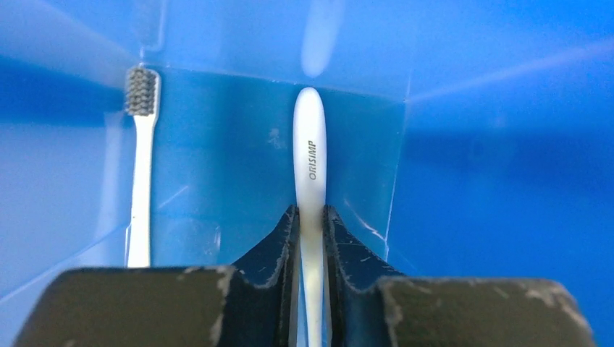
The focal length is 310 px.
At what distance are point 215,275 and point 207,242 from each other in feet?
0.403

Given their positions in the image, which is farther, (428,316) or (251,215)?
(251,215)

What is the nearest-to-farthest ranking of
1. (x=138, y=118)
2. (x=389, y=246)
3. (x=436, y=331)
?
(x=436, y=331) < (x=138, y=118) < (x=389, y=246)

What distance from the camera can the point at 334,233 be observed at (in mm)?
108

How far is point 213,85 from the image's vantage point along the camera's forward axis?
0.146 m

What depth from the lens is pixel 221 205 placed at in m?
0.152

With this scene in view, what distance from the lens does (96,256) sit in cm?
14.6

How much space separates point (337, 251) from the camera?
91mm

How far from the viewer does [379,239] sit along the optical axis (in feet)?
0.551

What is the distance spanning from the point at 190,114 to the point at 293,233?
0.253ft

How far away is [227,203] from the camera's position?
0.500 feet

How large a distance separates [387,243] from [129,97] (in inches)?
5.69

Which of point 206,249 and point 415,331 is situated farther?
point 206,249

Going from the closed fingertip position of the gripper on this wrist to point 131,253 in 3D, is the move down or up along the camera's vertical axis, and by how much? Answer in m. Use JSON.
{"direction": "down", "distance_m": 0.020}

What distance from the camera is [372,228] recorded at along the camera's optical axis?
0.167 meters

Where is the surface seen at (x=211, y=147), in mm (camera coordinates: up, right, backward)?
(13, -48, -148)

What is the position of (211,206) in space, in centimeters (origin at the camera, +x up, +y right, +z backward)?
(-1.6, -4.9, -15.2)

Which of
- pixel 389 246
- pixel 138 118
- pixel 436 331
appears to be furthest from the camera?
pixel 389 246

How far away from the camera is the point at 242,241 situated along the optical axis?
0.157m

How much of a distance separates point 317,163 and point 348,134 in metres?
0.026

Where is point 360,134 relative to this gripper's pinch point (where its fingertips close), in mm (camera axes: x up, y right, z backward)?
(39, 24, -9)

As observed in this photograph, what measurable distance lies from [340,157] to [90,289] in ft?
0.439

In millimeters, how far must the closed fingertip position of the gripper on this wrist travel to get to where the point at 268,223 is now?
24

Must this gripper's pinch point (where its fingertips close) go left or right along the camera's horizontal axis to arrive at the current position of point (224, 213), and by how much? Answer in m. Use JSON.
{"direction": "left", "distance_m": 0.043}

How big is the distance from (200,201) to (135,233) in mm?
35

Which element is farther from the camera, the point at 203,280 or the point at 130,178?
the point at 130,178

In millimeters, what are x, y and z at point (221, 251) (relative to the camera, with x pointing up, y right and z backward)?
(-39, -46, -156)
